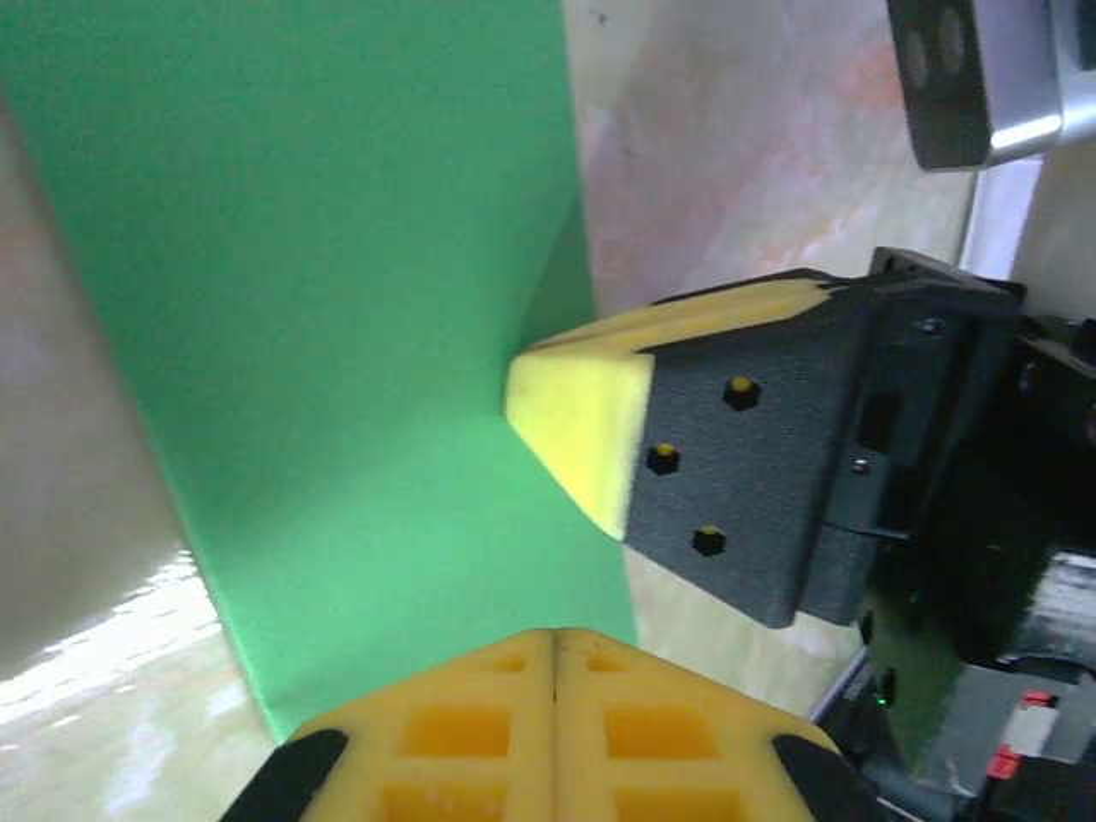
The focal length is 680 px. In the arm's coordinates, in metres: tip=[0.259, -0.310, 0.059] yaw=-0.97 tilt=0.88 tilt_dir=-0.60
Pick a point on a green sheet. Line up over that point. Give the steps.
Green sheet: at (317, 206)
Where the gripper would land: (372, 531)
Gap right in the image ≈ -0.008 m
Gap up in the image ≈ 0.058 m
Image right, in the arm's axes = (cos(yaw), sin(yaw)) = (cos(-0.97), sin(-0.97)) = (0.565, -0.825)
Image up, in the arm's axes = (-sin(yaw), cos(yaw)) = (0.825, 0.565)
Move = gap right * image right + gap up * image up = -0.008 * (0.565, -0.825) + 0.058 * (0.825, 0.565) = (0.043, 0.039) m
Target = tip + move = (0.259, -0.310) + (0.043, 0.039) = (0.302, -0.271) m
Length of the move = sqrt(0.043^2 + 0.039^2) = 0.058 m
Lined up before moving (within 0.02 m)? 0.058 >= 0.02, so no
